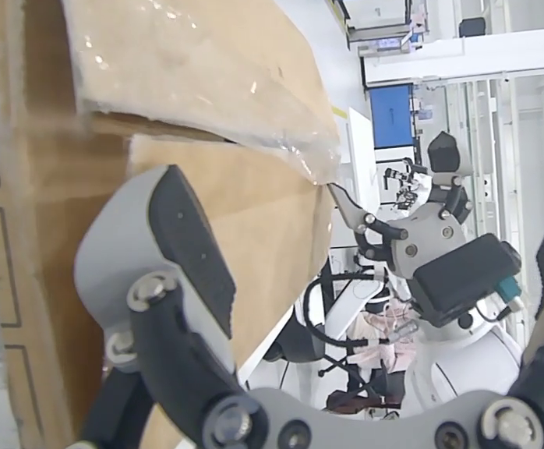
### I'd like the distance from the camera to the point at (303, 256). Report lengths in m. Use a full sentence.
From the viewpoint of this photo, the point at (303, 256) is 0.312 meters away.

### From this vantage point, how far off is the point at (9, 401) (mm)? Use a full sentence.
The z-distance from the camera to the point at (9, 401) is 126 millimeters.

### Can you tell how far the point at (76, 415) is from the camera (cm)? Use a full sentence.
The point at (76, 415) is at a depth of 12.3 centimeters.

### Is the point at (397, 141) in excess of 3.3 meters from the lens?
Yes.

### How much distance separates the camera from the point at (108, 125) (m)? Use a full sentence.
Along the camera's viewing axis, the point at (108, 125) is 0.128 meters out.

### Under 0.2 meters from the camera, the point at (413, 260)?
No.

